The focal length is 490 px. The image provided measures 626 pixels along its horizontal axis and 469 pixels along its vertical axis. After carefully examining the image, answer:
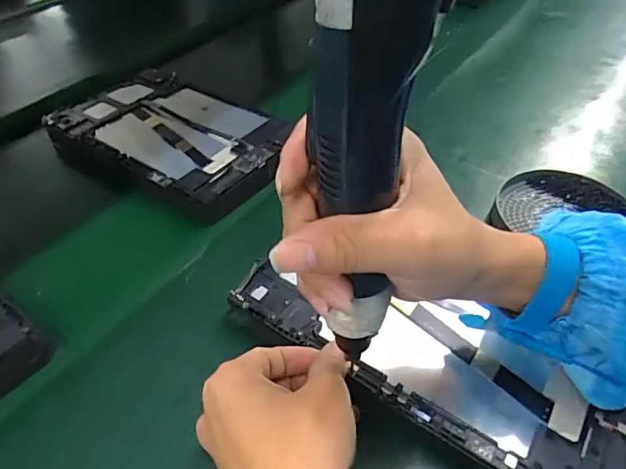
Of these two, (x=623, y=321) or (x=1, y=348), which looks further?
(x=1, y=348)

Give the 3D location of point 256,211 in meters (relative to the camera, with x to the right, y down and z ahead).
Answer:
(-0.051, -0.021, 0.441)

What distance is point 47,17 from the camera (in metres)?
0.819

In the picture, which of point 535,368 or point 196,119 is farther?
point 196,119

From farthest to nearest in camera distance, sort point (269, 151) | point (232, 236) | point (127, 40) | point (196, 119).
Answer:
point (127, 40)
point (196, 119)
point (269, 151)
point (232, 236)

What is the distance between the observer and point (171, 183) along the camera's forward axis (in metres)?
0.435

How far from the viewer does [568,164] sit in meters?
1.212

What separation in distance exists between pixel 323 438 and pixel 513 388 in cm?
13.5

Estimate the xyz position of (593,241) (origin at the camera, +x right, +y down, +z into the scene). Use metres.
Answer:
(0.141, 0.003, 0.251)

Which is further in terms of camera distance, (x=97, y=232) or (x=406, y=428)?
(x=97, y=232)

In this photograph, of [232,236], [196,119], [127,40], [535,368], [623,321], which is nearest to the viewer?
[623,321]

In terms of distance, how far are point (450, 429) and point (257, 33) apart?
0.790 meters

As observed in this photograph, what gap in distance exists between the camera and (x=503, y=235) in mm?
250

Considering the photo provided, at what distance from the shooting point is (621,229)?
25.2 cm

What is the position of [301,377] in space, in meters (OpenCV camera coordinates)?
(-0.007, 0.085, 0.294)

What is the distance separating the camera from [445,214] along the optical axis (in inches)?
8.39

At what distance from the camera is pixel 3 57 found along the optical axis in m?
0.875

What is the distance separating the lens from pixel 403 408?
28.4cm

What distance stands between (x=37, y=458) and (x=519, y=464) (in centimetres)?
26.4

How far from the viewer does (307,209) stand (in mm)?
219

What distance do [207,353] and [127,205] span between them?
19.3 centimetres

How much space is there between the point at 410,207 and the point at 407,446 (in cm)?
15.6

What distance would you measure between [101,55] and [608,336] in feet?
3.004
